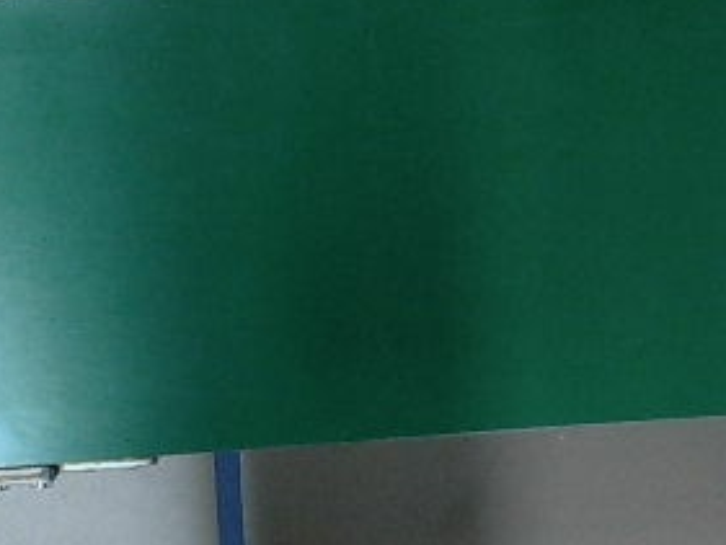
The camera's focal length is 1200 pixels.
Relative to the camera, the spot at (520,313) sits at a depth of 40.0 cm.
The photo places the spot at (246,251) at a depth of 38.8 cm.
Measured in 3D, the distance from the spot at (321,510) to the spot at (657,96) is 19.6 cm.
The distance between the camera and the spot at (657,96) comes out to 40.2 cm.
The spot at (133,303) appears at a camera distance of 38.4 cm.
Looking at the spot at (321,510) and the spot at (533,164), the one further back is the spot at (321,510).
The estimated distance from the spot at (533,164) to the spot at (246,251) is 9.6 cm.
